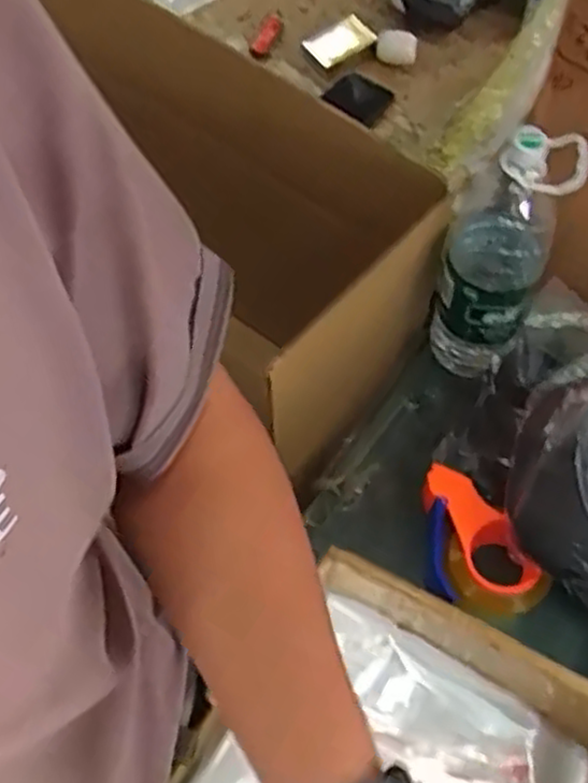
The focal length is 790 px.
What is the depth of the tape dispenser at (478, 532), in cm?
80.2
